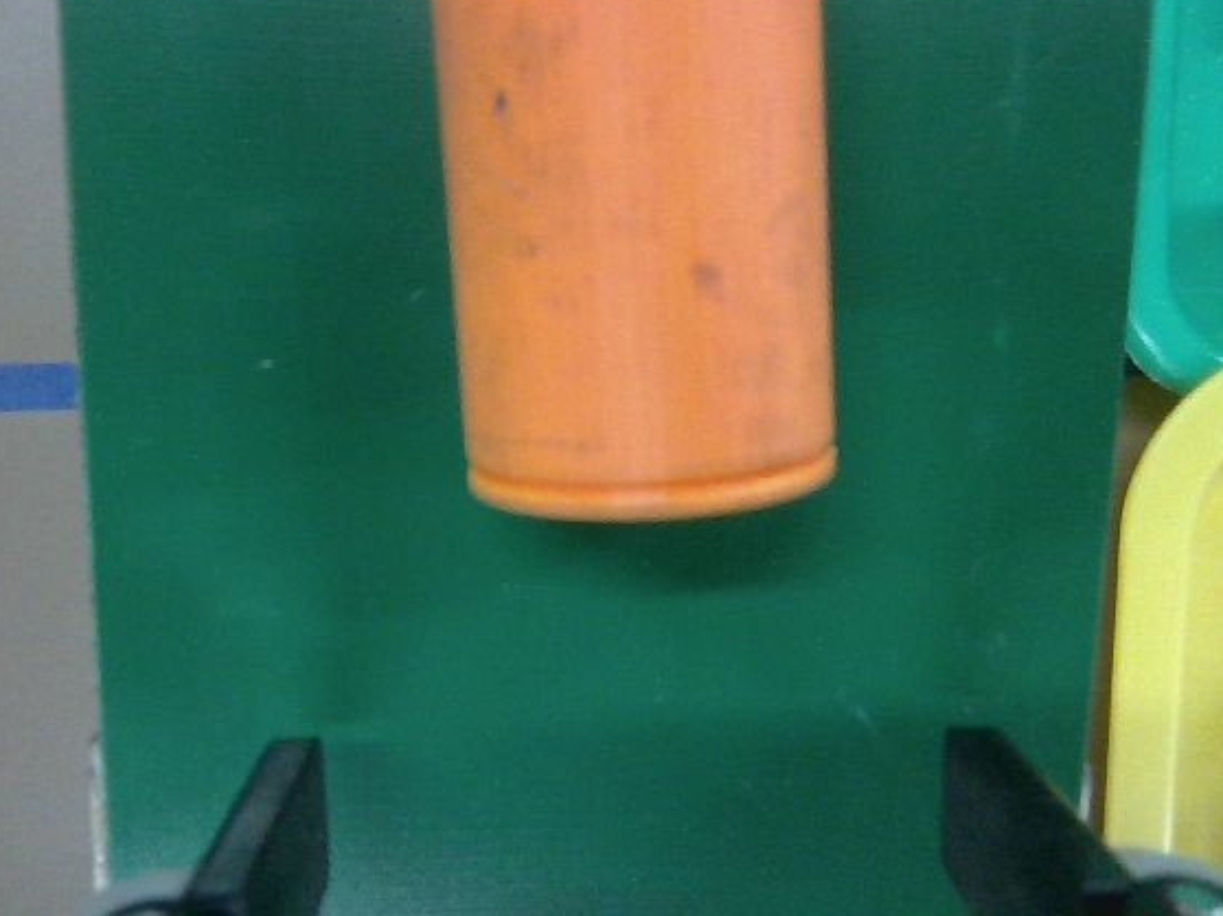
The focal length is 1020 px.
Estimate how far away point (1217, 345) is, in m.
0.200
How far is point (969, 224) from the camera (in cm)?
14.4
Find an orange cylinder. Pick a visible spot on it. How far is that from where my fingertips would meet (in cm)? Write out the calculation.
Where the fingertips would meet: pixel (627, 757), depth ≈ 16.0 cm
Orange cylinder: pixel (627, 7), depth ≈ 10.8 cm
Ahead = object depth - fingertip depth = 10.8 - 16.0 = -5.2 cm
Right of the fingertips ≈ -0.4 cm
Down from the fingertips ≈ -9.8 cm
Straight-line distance = √(ahead² + right² + down²) = √((-5.2)² + (-0.4)² + (-9.8)²) = 11.1 cm
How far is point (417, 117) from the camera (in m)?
0.139
